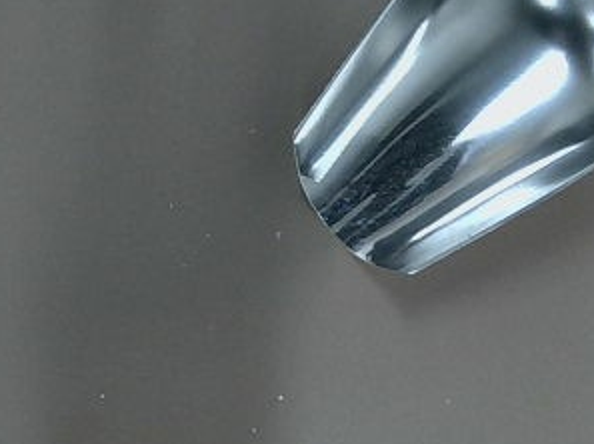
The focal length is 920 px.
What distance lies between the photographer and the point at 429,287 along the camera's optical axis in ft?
1.17

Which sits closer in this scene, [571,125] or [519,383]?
[571,125]

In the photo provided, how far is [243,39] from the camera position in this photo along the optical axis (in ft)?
1.22

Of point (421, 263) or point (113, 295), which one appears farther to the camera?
point (113, 295)

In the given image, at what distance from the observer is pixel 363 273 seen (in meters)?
0.36

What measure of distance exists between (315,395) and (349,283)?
0.04m

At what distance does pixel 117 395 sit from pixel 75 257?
0.06m

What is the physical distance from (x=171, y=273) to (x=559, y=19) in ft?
0.57

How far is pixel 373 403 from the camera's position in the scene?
35.4cm

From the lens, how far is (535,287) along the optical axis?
0.35 metres

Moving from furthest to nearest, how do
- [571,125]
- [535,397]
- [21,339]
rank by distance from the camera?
[21,339] → [535,397] → [571,125]

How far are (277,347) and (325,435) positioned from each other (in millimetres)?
39

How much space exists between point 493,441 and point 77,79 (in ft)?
0.71

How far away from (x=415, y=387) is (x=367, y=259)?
0.05 metres

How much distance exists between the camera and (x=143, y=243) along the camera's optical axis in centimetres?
36.9

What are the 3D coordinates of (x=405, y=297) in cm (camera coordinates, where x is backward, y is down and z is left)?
(-35.6, 2.9, -4.2)

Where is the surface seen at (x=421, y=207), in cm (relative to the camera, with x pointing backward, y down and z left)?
(-33.7, -0.5, -4.6)

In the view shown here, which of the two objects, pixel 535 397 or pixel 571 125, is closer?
pixel 571 125

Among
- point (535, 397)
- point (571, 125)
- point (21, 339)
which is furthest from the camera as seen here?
point (21, 339)

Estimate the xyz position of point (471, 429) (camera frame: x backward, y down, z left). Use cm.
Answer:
(-34.9, 7.9, -6.7)

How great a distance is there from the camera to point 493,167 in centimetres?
33.1

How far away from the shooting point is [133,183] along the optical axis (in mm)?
371

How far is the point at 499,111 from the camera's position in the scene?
33.2cm
